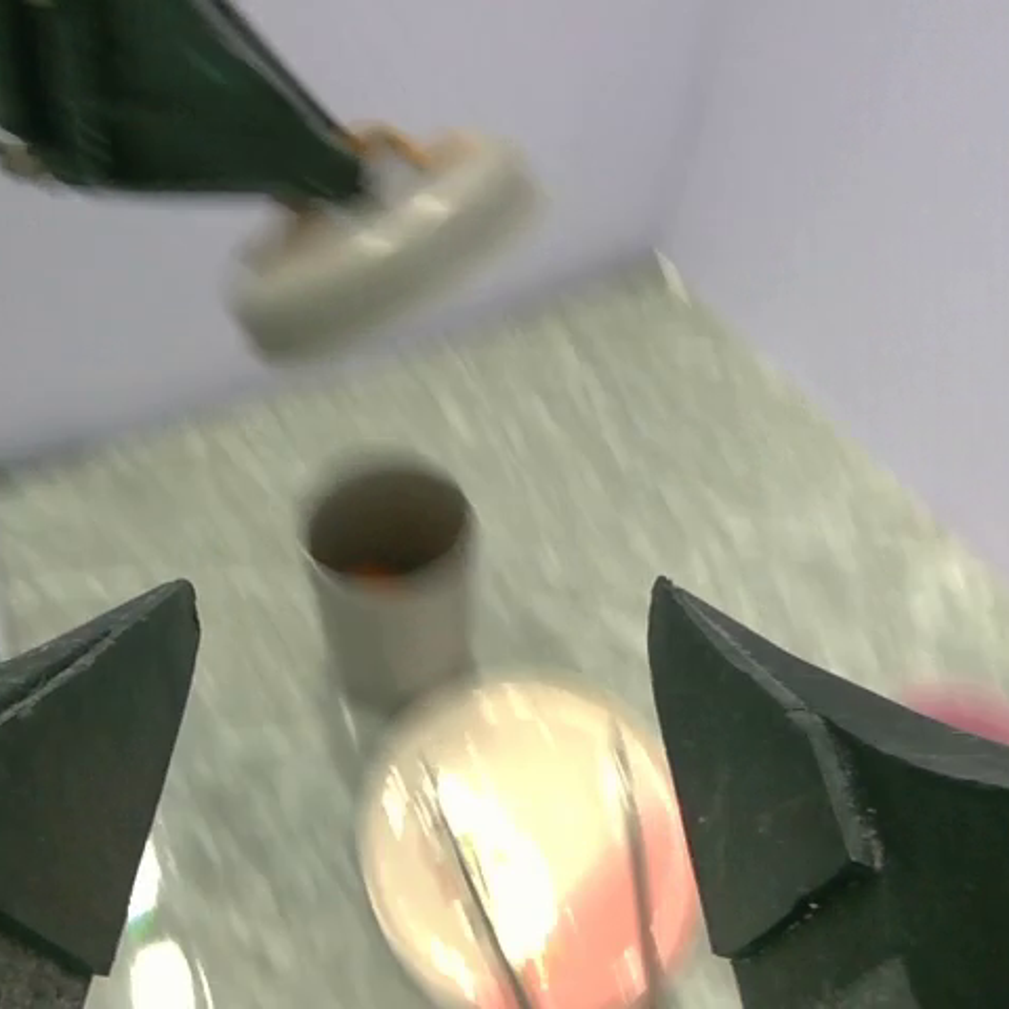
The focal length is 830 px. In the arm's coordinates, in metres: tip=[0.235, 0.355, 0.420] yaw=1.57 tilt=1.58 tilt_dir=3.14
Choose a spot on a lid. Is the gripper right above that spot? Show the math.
Lid: pixel (499, 835)
Where the gripper would land: (447, 1003)
Offset right in the picture ≈ 0.032 m
Offset up in the picture ≈ 0.091 m
Picture right, in the arm's axes = (cos(yaw), sin(yaw)) = (cos(1.57), sin(1.57)) = (0.001, 1.000)
Picture up, in the arm's axes = (-sin(yaw), cos(yaw)) = (-1.000, 0.001)
Move = offset right × picture right + offset up × picture up = 0.032 × (0.001, 1.000) + 0.091 × (-1.000, 0.001) = (-0.091, 0.032) m
Goal = tip + move = (0.235, 0.355) + (-0.091, 0.032) = (0.144, 0.387) m
Length of the move = √((-0.091)² + 0.032²) = 0.096 m
Lined up (within 0.02 m)? 0.096 ≥ 0.02, so no
